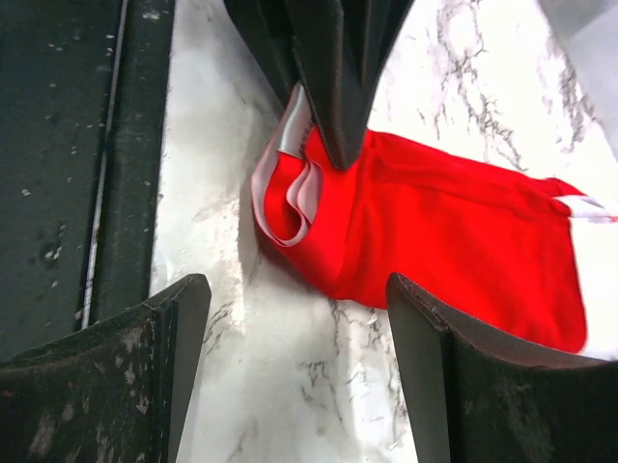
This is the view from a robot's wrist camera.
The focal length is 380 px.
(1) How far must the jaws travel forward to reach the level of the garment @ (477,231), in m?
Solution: Around 0.053 m forward.
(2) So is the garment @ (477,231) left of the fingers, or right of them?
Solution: Right for the garment @ (477,231).
